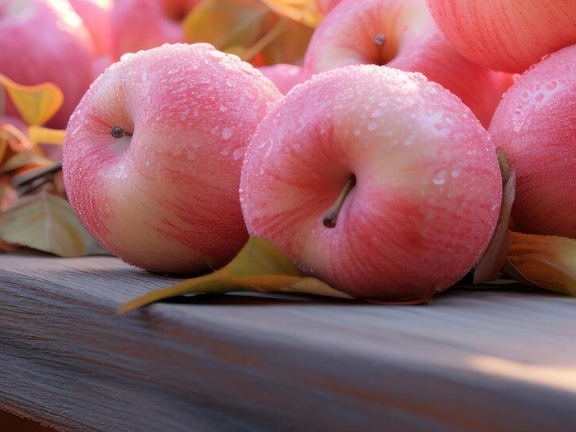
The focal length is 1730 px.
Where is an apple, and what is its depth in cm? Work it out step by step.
Location: (374, 181)
Endpoints: (249, 144), (496, 218)
Apparent size = sqrt((496 - 249)^2 + (218 - 144)^2) = 258 px
Physical size ≈ 8.0 cm
Distance = focal length * physical size / apparent size = 1730 * 8.0 / 258 = 53.6 cm
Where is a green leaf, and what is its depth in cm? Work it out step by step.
Location: (243, 276)
Endpoints: (121, 308), (345, 293)
Apparent size = sqrt((345 - 121)^2 + (308 - 293)^2) = 225 px
Physical size ≈ 7.0 cm
Distance = focal length * physical size / apparent size = 1730 * 7.0 / 225 = 53.8 cm
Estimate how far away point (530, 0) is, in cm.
59.0
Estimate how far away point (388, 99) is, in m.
0.537
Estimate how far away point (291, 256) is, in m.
0.554
